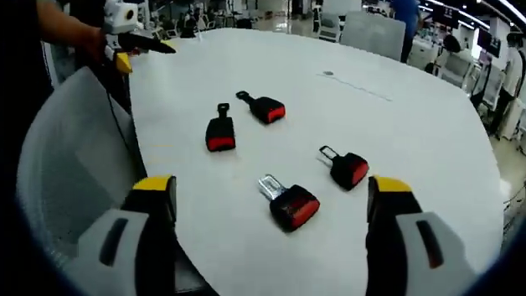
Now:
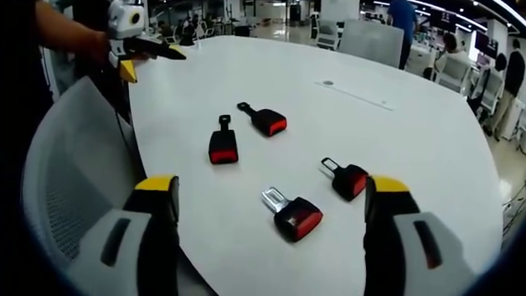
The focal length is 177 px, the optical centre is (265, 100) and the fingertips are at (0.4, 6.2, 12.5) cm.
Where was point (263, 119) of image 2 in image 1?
[261, 107]
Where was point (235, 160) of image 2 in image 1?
[233, 147]
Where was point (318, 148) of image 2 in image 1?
[317, 136]
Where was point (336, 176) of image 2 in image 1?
[334, 164]
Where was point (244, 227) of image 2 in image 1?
[241, 217]
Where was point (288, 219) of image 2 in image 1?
[284, 207]
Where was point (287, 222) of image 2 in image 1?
[283, 211]
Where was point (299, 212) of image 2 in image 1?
[296, 200]
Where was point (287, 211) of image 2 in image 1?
[283, 199]
